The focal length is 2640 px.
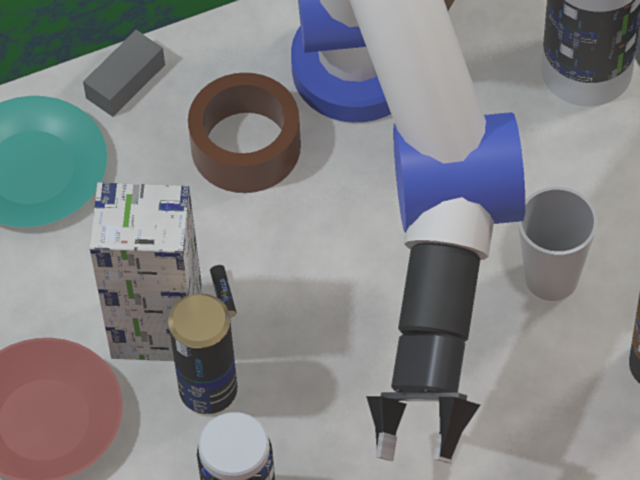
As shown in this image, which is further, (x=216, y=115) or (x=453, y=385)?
(x=216, y=115)

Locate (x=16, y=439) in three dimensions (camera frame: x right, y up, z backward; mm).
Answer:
(-270, -177, -2351)

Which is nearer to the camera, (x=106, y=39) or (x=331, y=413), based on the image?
(x=331, y=413)

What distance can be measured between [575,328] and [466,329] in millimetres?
182

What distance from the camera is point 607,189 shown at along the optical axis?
2.473 meters

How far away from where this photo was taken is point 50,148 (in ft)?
8.225

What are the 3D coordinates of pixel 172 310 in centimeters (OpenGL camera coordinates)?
(-12.6, -6.0, -226.7)

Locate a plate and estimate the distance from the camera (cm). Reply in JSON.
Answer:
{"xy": [55, 409], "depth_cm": 236.5}

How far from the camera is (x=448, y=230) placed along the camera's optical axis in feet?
7.370

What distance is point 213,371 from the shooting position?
229.2 centimetres

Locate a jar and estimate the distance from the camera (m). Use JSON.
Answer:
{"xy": [235, 449], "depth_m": 2.207}

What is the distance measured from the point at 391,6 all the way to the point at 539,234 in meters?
0.330

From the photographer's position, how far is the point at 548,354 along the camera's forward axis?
7.827 ft

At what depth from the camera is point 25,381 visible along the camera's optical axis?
237.9 cm

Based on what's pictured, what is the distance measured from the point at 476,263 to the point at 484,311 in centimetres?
15.5

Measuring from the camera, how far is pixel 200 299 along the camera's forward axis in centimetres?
227.0

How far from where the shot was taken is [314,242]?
8.043 feet

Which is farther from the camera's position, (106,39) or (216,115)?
(106,39)

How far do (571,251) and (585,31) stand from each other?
22.3cm
